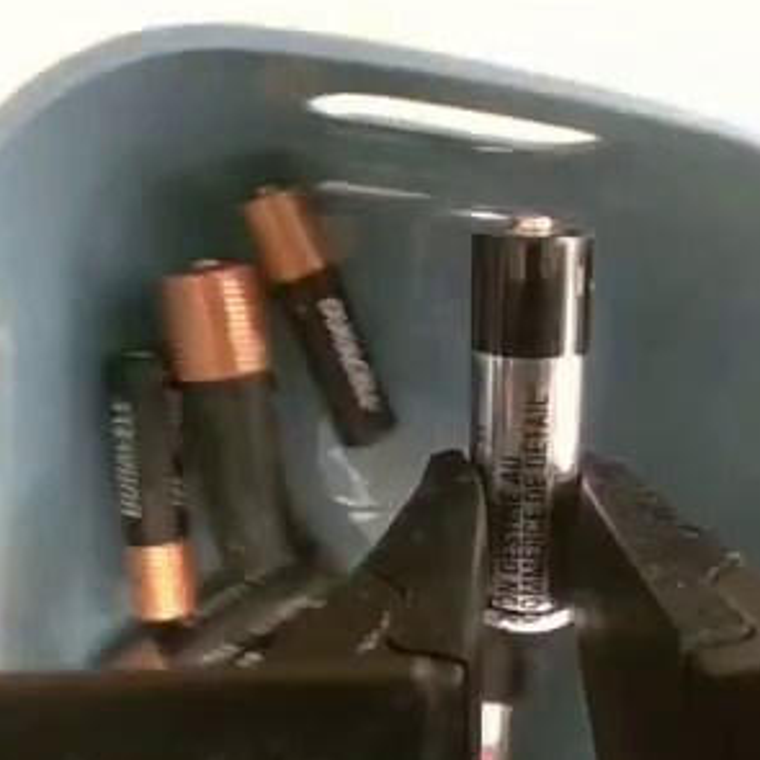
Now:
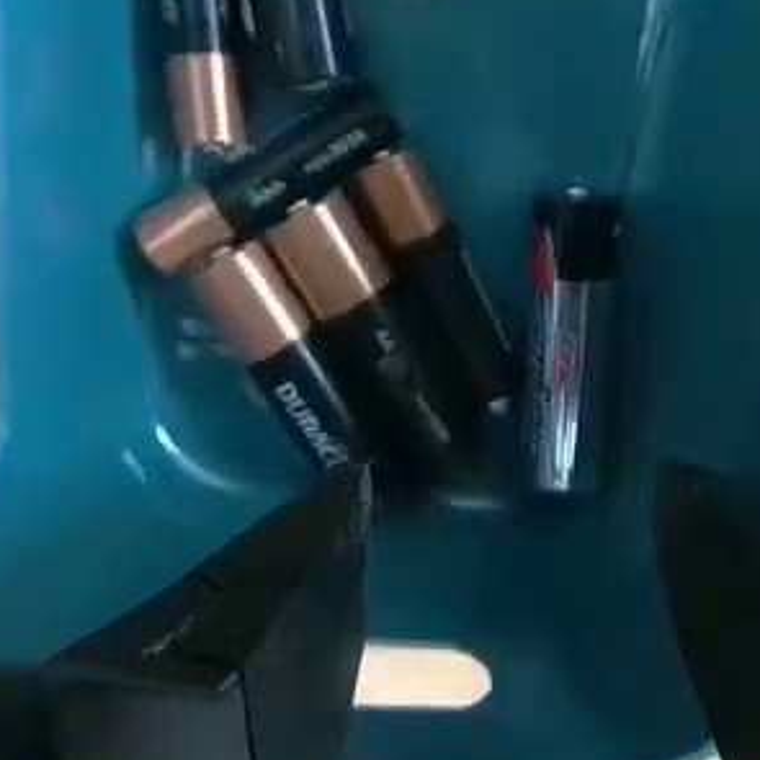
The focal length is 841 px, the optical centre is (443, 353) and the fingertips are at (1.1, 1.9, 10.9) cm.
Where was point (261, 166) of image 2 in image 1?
[211, 630]
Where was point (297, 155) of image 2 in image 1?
[245, 620]
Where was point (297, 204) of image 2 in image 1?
[244, 657]
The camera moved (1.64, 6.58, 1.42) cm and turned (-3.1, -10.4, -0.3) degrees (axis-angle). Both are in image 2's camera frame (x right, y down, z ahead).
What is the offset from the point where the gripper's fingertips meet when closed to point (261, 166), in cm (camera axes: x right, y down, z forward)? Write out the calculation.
Same point in image 1: (211, 630)
Lens distortion: small
Without the rotation = (211, 630) rotated by (3.1, 10.4, 0.3) degrees = (370, 572)
Parallax in y = 572 - 166 = 406 px
Pixels from centre = 572 - 353 = 219 px
Depth = (focal length * move down - pixels from centre * move ahead) / parallax = (841 * 6.58 - 219 * 1.42) / 406 = (5533.78 - 310.98) / 406 = 5222.8 / 406 = 12.9 cm
Right of the camera = (x - centre x) * depth / focal length = (261 - 443) * 12.9 / 841 = -2.8 cm
Down from the camera = (y - centre y) * depth / focal length = (166 - 353) * 12.9 / 841 = -2.9 cm
Offset = (right, down, depth) - fingertips = (-2.8, -2.9, 12.9) - (1.1, 1.9, 10.9) = (-3.9, -4.8, 2.0) cm
Between the fingers? no
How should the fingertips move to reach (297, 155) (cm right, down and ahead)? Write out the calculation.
Same point in image 1: (245, 620)
Lens distortion: small
Without the rotation = (245, 620) rotated by (3.1, 10.4, 0.3) degrees = (402, 564)
Parallax in y = 564 - 155 = 409 px
Pixels from centre = 564 - 353 = 211 px
Depth = (focal length * move down - pixels from centre * move ahead) / parallax = (841 * 6.58 - 211 * 1.42) / 409 = (5533.78 - 299.62) / 409 = 5234.16 / 409 = 12.8 cm
Right of the camera = (x - centre x) * depth / focal length = (297 - 443) * 12.8 / 841 = -2.2 cm
Down from the camera = (y - centre y) * depth / focal length = (155 - 353) * 12.8 / 841 = -3.0 cm
Offset = (right, down, depth) - fingertips = (-2.2, -3.0, 12.8) - (1.1, 1.9, 10.9) = (-3.3, -4.9, 1.9) cm
Between the fingers? no
